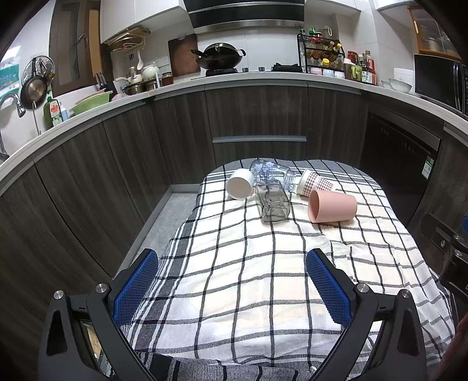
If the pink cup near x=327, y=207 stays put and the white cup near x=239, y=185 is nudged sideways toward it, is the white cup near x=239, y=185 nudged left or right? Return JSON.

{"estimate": "right"}

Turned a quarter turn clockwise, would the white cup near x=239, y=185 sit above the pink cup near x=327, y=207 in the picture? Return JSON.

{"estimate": "yes"}

